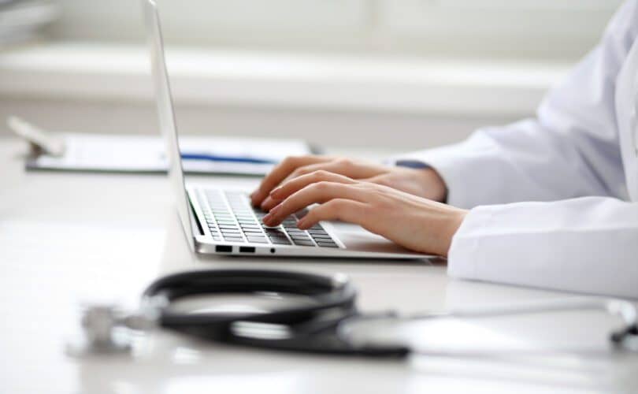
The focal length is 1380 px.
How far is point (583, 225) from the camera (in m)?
1.033
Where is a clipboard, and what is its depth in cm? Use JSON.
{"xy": [152, 153], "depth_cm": 150.4}
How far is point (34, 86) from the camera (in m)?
1.886
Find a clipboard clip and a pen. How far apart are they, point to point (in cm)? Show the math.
Clipboard clip: pixel (37, 137), depth ≈ 147.9 cm
Pen: pixel (226, 158), depth ≈ 145.5 cm
Gap across the image ≈ 20.6 cm
Depth gap = 147.9 - 145.5 = 2.4 cm
Total distance = √(gap across the image² + depth gap²) = √(20.6² + 2.4²) = 20.7 cm
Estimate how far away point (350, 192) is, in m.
1.102
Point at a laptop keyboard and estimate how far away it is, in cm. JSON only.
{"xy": [250, 224], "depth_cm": 114.1}
